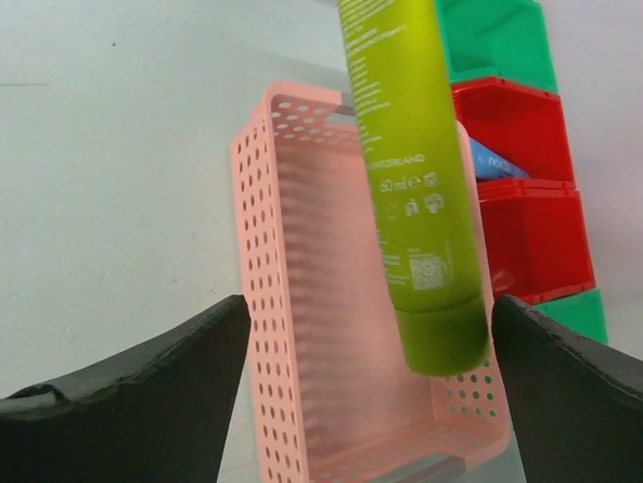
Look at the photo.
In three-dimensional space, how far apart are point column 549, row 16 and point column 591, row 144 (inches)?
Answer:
Looks like 9.4 in.
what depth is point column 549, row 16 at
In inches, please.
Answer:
Maybe 28.4 in.
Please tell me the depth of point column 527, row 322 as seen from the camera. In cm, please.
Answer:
Somewhere near 11.0 cm.
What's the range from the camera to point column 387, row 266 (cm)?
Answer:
Close to 14.1 cm.
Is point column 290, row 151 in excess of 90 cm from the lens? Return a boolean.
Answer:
False
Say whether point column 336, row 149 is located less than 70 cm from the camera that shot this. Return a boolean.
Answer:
True
